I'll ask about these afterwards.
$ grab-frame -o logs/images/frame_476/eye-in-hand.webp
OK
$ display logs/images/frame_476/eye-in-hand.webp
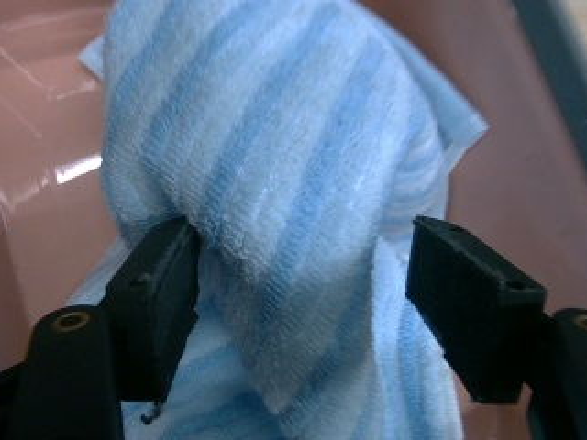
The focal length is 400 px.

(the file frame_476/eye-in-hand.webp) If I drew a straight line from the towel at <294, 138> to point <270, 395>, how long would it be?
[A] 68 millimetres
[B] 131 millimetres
[A] 68 millimetres
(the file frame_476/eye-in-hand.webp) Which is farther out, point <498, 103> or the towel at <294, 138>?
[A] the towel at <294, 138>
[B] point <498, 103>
[B] point <498, 103>
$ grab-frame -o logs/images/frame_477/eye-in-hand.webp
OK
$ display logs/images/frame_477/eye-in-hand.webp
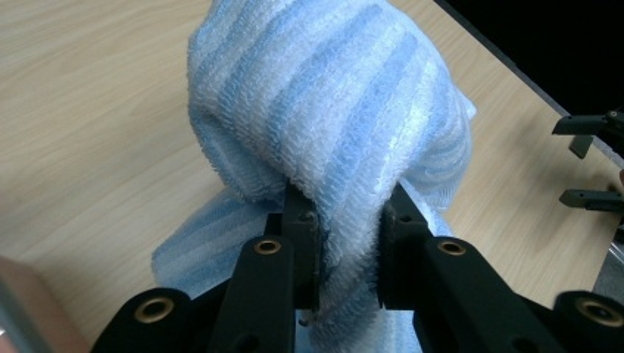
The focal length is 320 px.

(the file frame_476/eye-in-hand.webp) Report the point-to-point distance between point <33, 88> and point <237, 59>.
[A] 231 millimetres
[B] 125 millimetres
[B] 125 millimetres
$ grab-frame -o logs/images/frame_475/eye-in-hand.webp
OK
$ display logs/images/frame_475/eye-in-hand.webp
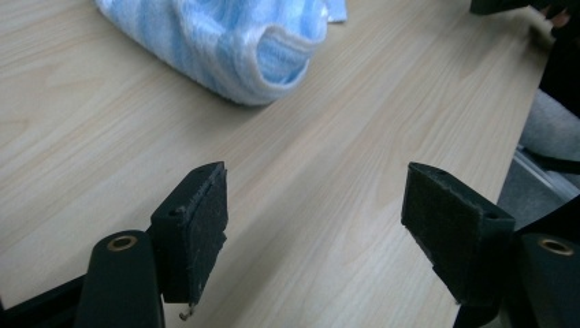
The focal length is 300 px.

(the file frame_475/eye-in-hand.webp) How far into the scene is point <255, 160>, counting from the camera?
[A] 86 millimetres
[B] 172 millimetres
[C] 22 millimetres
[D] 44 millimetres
[B] 172 millimetres
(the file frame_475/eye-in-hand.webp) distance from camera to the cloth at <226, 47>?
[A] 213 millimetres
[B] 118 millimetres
[B] 118 millimetres
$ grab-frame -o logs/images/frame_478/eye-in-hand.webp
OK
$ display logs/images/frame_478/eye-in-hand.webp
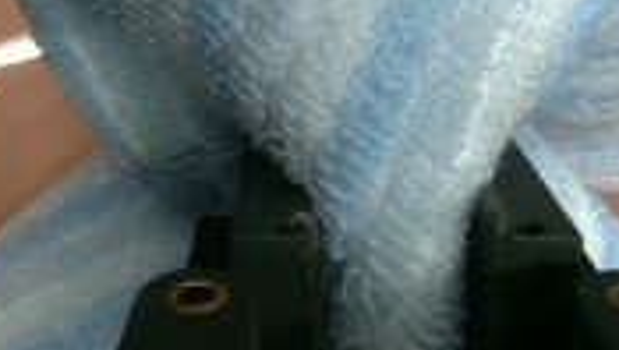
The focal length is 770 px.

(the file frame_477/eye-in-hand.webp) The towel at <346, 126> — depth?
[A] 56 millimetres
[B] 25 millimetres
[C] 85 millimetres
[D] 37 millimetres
[C] 85 millimetres
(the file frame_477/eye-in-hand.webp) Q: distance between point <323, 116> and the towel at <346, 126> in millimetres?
7 millimetres
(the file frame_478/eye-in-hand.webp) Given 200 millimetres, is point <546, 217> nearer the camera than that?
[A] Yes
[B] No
[A] Yes
